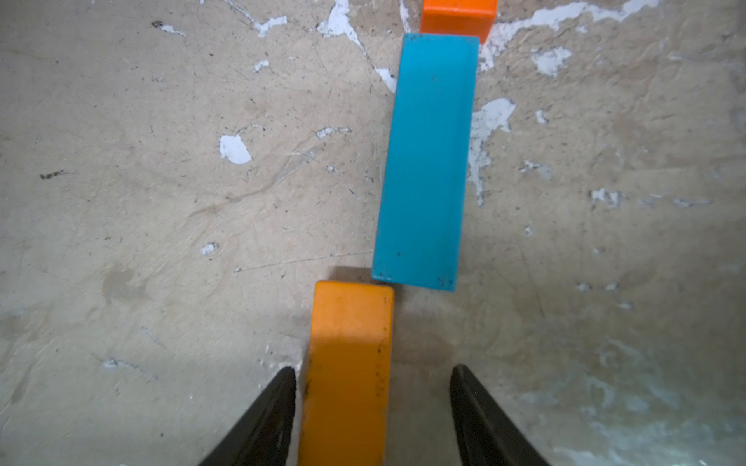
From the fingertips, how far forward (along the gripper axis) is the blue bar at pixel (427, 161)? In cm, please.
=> 3.3 centimeters
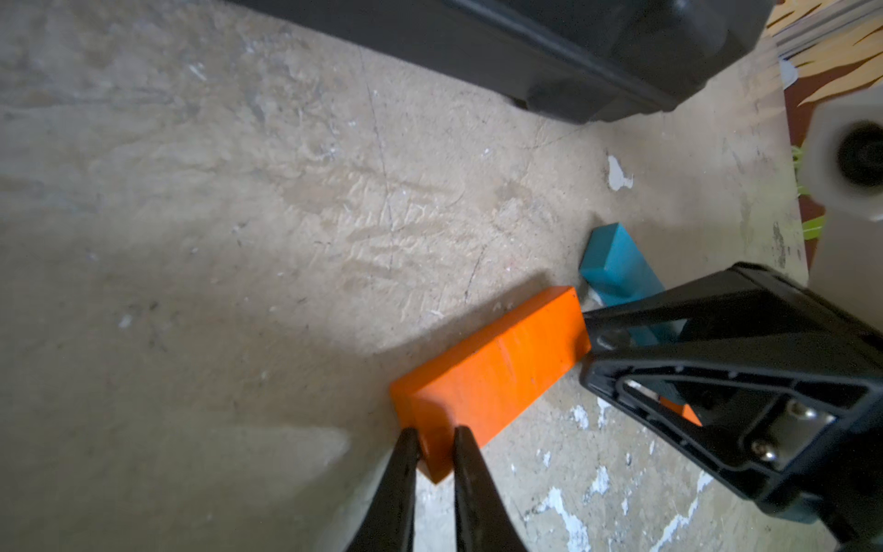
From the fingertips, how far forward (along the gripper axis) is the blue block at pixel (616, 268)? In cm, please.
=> 7.7 centimeters
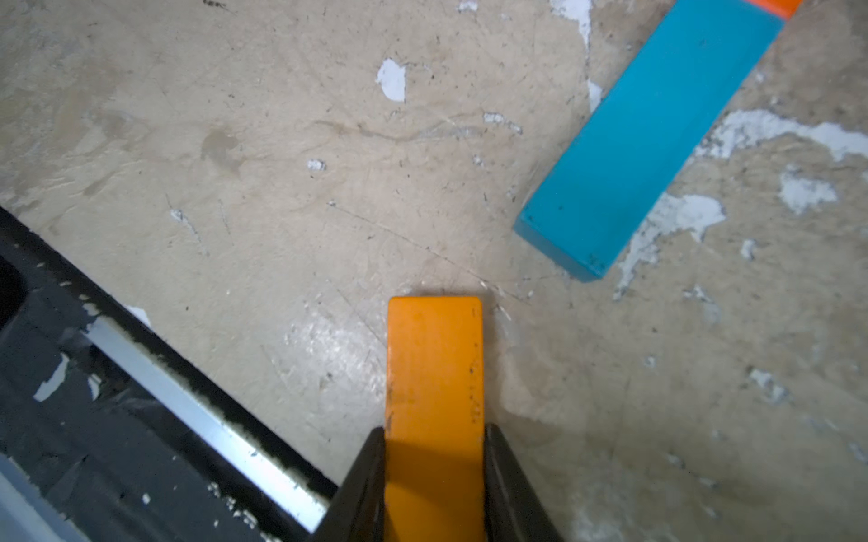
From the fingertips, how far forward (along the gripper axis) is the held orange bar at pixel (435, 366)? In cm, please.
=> 0.6 centimeters
